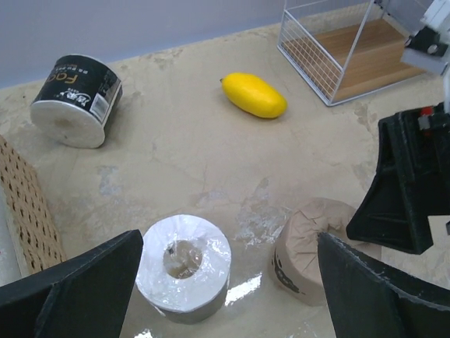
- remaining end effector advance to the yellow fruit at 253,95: 14.8 in.
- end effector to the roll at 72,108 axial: 10.8 in.
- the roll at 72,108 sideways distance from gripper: Left: 8.9 in.
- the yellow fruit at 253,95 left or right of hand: Right.
